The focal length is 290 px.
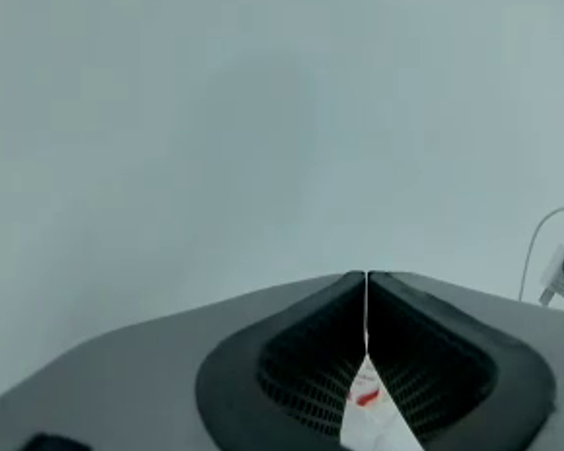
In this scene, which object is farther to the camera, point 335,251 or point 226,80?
point 335,251

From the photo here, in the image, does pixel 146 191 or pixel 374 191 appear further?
pixel 374 191

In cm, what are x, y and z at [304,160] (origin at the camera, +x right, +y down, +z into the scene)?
(3.7, -11.4, 51.7)

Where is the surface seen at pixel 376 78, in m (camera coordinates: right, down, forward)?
(0.186, -0.297, 0.525)

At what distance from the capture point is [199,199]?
1.603 feet

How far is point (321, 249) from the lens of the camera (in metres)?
0.544

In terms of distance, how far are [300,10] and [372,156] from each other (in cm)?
33.3

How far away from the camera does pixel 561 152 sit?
0.672m

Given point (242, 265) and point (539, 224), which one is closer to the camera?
point (242, 265)

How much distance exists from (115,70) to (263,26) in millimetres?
273

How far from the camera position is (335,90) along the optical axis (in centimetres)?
51.2

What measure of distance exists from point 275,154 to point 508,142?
63.0 centimetres

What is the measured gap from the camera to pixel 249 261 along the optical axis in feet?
1.700

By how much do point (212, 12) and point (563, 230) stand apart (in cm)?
115.5

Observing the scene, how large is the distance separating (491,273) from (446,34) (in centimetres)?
63.6

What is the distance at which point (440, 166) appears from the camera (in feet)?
1.896

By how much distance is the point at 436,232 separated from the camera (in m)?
0.591

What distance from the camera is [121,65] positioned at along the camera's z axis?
434 mm

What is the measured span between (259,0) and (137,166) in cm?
37.3

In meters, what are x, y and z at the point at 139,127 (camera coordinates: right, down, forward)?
(-0.236, -0.143, 0.455)

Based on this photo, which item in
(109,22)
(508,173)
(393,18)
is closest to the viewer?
(109,22)

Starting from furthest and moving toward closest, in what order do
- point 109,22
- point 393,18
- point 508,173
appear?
1. point 508,173
2. point 393,18
3. point 109,22

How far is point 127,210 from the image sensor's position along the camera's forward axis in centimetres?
46.7
